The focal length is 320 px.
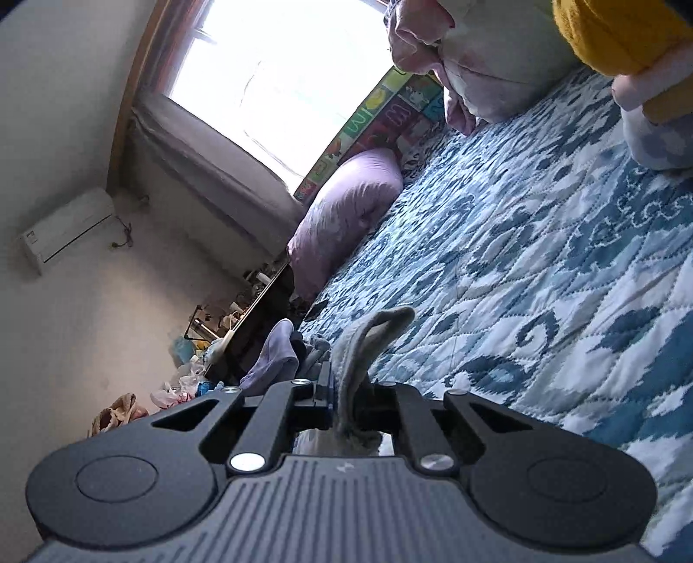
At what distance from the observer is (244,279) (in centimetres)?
239.7

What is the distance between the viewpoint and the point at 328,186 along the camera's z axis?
1.406 meters

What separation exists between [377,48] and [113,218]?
7.383 feet

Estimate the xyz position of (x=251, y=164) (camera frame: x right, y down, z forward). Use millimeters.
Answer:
(-537, -757, 1777)

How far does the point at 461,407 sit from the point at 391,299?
1.408ft

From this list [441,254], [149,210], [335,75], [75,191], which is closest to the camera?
[441,254]

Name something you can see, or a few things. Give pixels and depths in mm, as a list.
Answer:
- purple pillow [346, 208]: 1212 mm

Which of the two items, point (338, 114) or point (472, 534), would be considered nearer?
point (472, 534)

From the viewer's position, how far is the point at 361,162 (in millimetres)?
1369

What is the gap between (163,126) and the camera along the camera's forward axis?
1.692 meters

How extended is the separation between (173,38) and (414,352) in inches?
91.46

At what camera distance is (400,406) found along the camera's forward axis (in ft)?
0.264

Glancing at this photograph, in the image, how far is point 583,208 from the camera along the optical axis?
0.223 metres

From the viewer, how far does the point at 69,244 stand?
68.63 inches

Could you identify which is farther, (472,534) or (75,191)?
(75,191)

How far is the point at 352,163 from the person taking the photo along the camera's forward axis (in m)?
1.402

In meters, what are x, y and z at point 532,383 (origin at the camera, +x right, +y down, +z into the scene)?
(0.122, 0.059, 0.175)

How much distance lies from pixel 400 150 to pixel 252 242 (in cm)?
111.4
